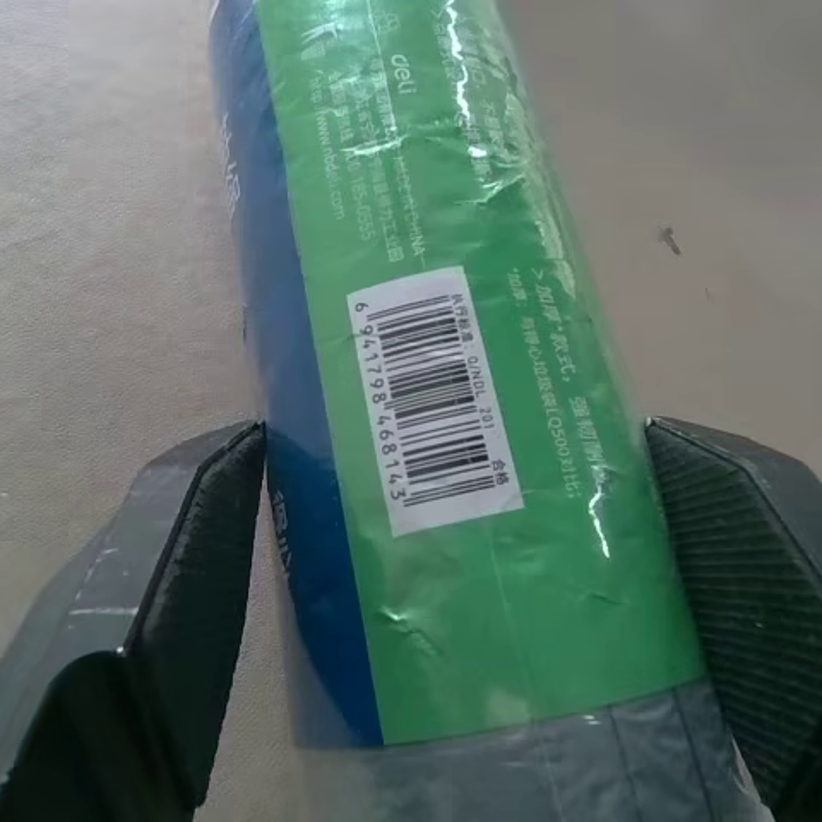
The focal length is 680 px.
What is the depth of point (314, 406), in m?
0.084
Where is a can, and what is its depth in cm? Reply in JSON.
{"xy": [447, 430], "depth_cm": 7.6}
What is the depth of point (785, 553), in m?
0.065
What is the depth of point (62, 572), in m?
0.064
